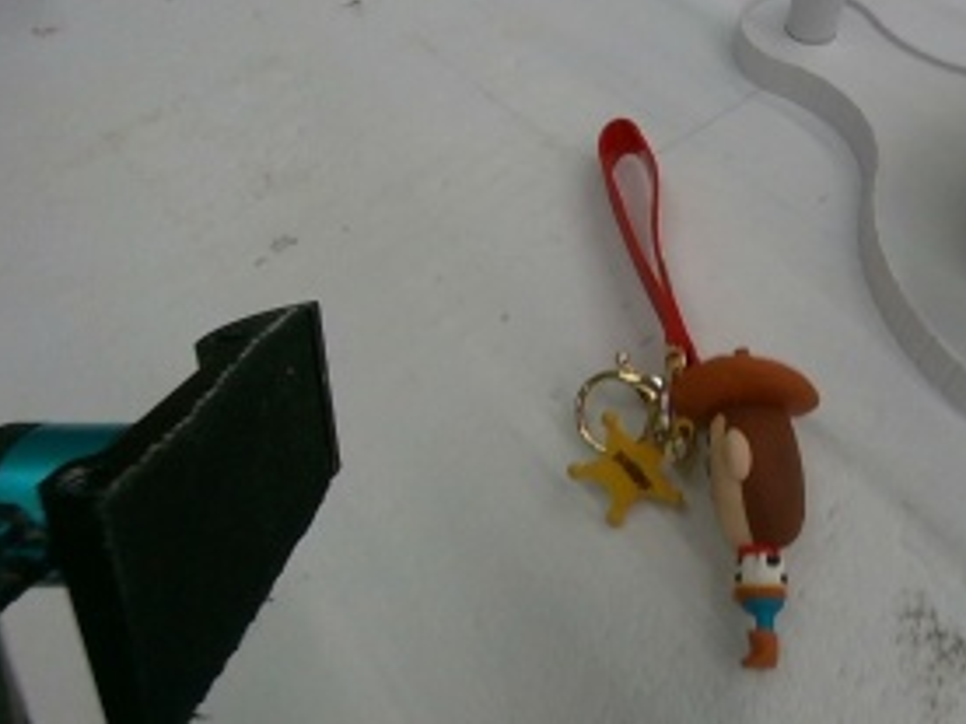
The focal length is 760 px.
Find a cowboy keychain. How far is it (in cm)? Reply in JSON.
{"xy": [733, 396], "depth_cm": 18.5}
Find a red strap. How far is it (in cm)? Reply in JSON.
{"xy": [624, 148], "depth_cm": 27.3}
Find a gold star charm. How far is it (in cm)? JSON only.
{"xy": [624, 470], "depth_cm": 19.3}
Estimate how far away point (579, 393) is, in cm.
21.0
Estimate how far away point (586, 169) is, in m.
0.274
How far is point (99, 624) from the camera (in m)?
0.057
